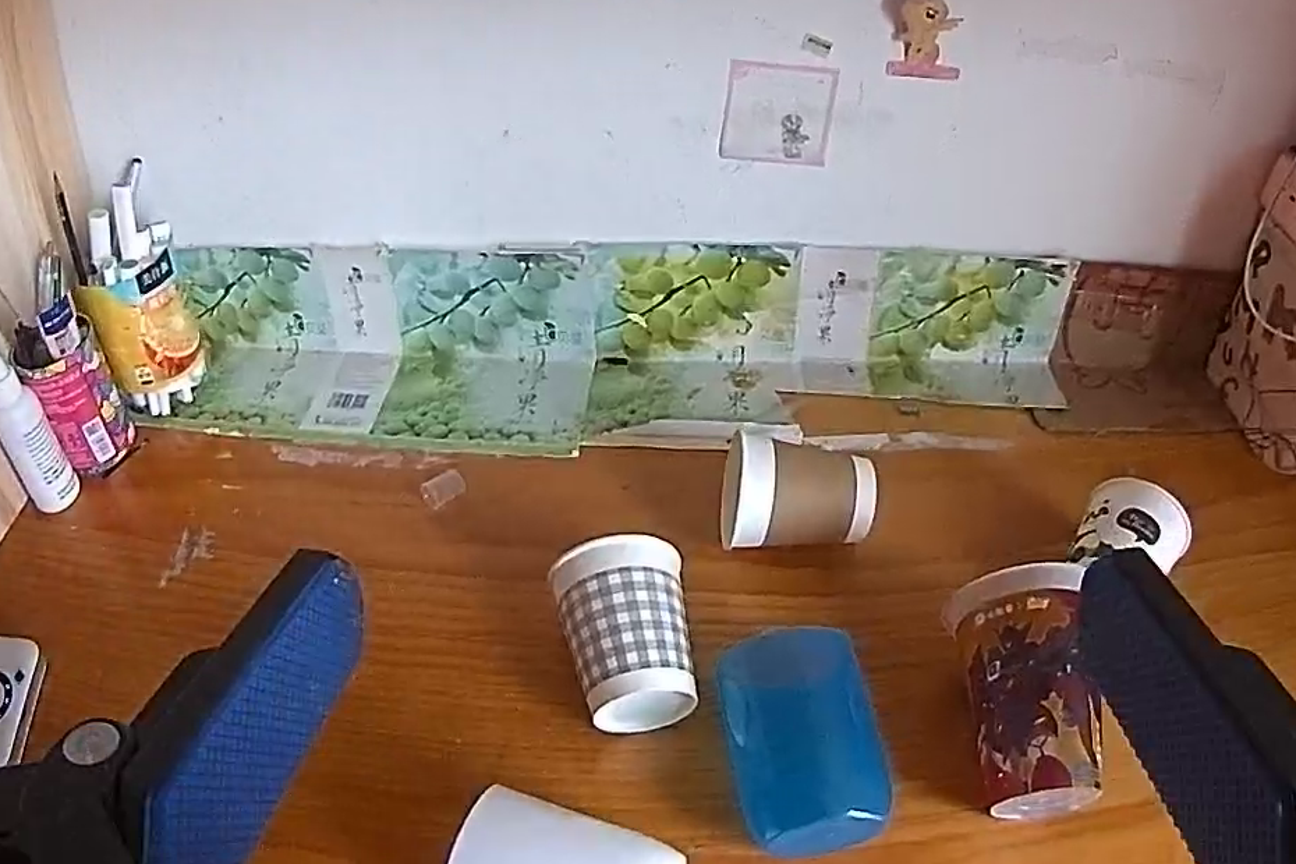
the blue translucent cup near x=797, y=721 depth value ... 35.3 cm
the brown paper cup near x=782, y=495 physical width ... 6.0 cm
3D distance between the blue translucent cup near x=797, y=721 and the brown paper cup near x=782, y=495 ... 14.6 cm
